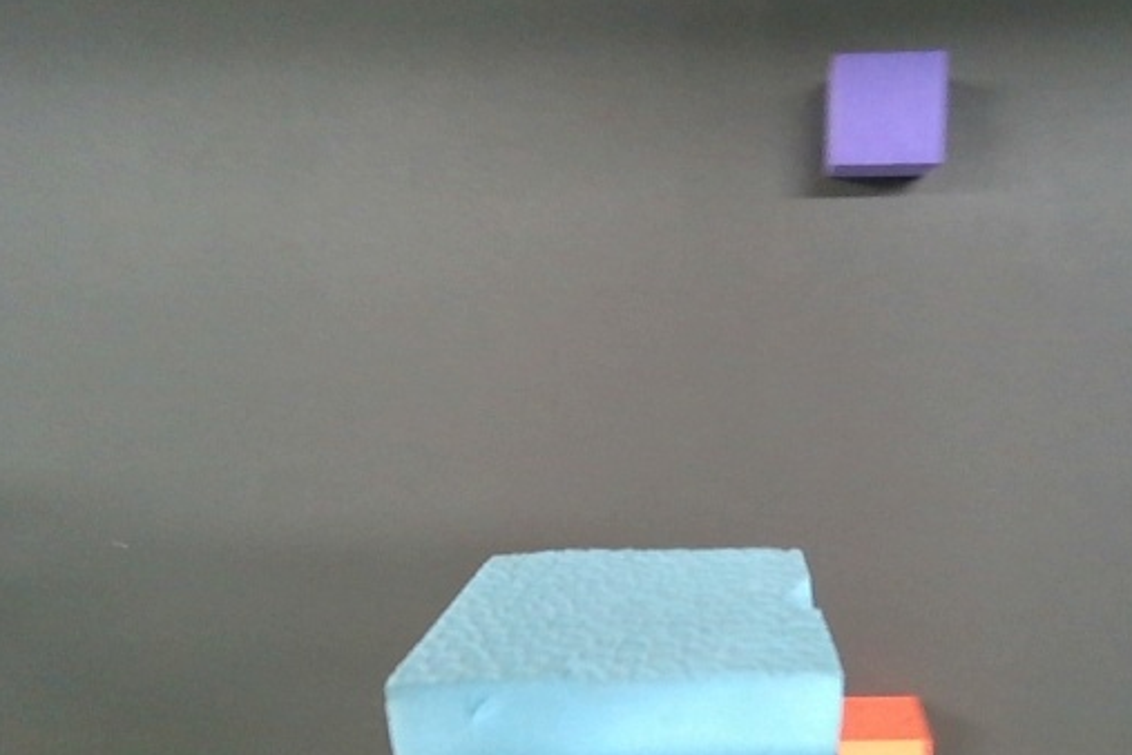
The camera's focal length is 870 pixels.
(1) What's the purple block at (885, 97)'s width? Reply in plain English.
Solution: I'd say 64 mm.
